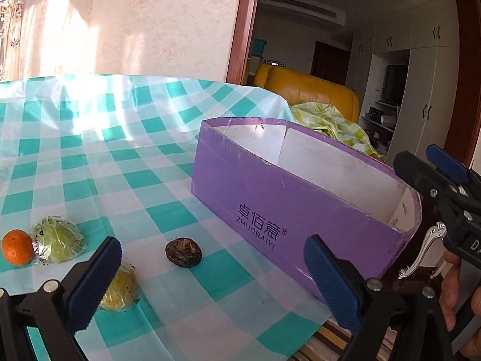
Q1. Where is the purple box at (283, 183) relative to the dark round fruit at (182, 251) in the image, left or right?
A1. right

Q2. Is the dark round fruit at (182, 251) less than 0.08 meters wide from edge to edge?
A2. yes

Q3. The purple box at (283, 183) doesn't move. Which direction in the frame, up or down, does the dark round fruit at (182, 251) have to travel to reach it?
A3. up

